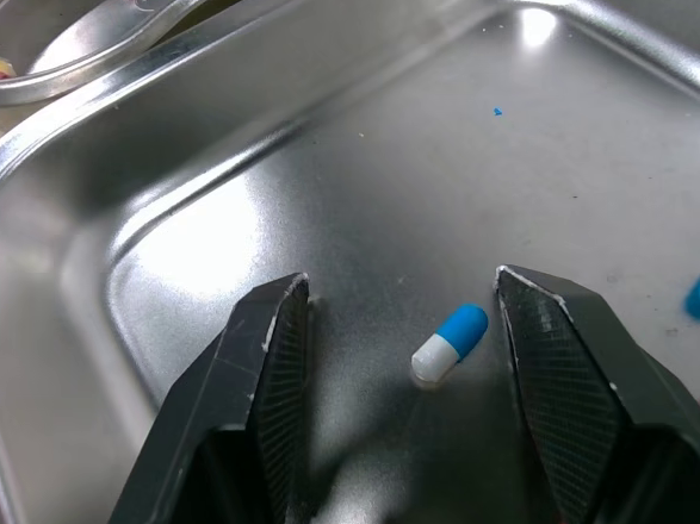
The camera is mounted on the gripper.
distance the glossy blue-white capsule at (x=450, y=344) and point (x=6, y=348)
9.0 centimetres
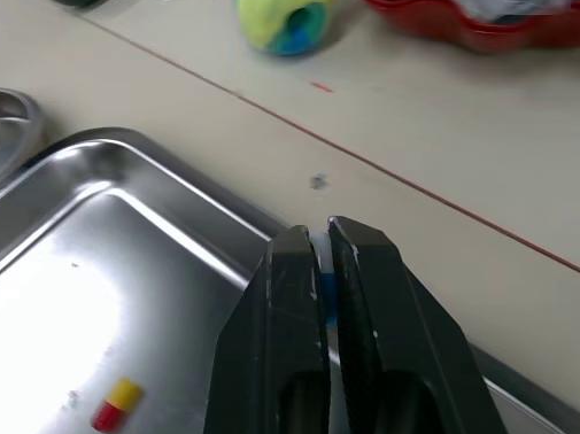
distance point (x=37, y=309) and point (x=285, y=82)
19.1 centimetres
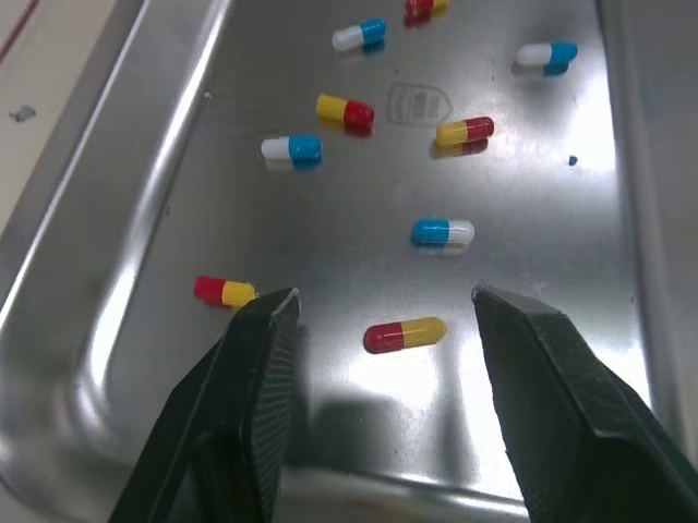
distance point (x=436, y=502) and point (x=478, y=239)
7.5 centimetres
